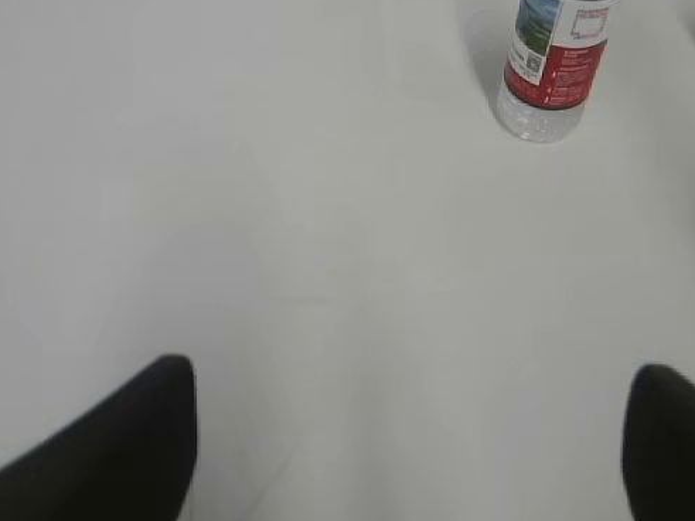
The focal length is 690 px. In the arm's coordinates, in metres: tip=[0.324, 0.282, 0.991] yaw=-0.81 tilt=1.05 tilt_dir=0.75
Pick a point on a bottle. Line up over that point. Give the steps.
Bottle: pixel (562, 34)
Going straight down, the gripper lands: below the image
Gap right in the image ≈ 0.090 m
Gap up in the image ≈ 0.284 m
Image right, in the arm's axes = (cos(yaw), sin(yaw)) = (cos(-0.81), sin(-0.81)) = (0.689, -0.724)
Image up, in the arm's axes = (-sin(yaw), cos(yaw)) = (0.724, 0.689)
Move = gap right · image right + gap up · image up = 0.090 · (0.689, -0.724) + 0.284 · (0.724, 0.689) = (0.268, 0.131) m
Goal = tip + move = (0.324, 0.282) + (0.268, 0.131) = (0.592, 0.413) m
Distance to move = √(0.268² + 0.131²) = 0.298 m
Lined up before the move (within 0.02 m)? 0.298 ≥ 0.02, so no
